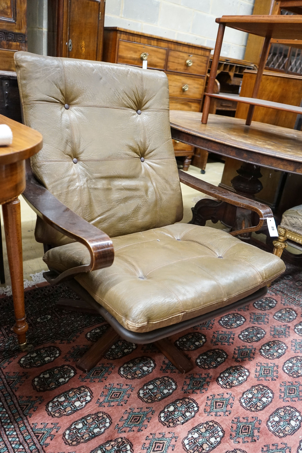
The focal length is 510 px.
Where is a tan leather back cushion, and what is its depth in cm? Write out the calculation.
Location: (103, 140)
Edge pixels: (29, 53), (161, 225)
Size in pixels = √((161 - 29)² + (225 - 53)²) = 217 px
True size ≈ 70.1 cm
Distance = focal length · true size / size in pixels = 510 · 70.1 / 217 = 164.8 cm
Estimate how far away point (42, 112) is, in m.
1.515
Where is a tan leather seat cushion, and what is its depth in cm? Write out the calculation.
Location: (170, 274)
Edge pixels: (49, 267), (284, 267)
Size in pixels = 284 - 49 = 235 px
True size ≈ 66.1 cm
Distance = focal length · true size / size in pixels = 510 · 66.1 / 235 = 143.5 cm
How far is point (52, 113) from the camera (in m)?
1.535
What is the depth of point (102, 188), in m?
1.631
